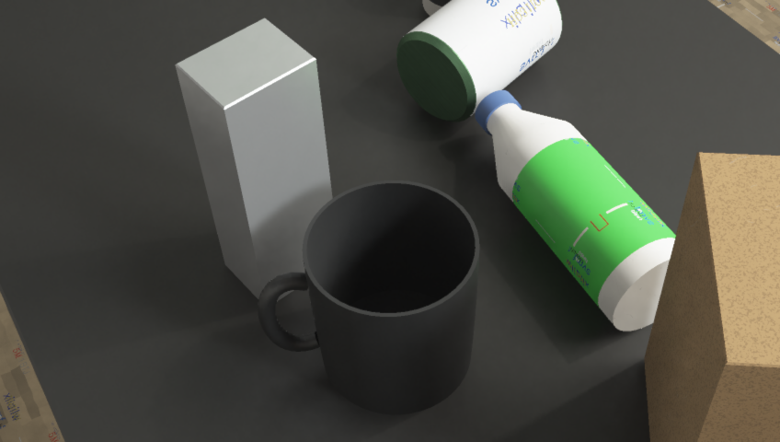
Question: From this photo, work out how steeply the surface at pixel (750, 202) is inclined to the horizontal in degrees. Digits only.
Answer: 0

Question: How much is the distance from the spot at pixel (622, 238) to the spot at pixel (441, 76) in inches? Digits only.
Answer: 7.6

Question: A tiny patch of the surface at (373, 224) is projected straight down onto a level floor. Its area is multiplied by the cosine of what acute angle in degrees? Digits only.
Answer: 89

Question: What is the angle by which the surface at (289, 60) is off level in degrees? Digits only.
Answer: 0

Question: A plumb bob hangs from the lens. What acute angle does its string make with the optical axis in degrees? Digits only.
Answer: 41

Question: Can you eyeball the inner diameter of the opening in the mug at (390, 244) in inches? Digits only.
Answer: 3.6

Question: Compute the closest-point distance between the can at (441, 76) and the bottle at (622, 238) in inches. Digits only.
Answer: 0.3

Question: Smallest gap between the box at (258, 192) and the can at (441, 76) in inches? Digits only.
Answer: 5.3

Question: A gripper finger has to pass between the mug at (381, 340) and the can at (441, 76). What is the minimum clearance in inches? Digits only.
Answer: 5.6

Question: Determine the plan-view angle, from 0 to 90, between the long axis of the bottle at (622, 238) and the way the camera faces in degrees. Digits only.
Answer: 25

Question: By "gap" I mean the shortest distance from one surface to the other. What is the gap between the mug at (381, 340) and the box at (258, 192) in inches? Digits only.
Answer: 1.2

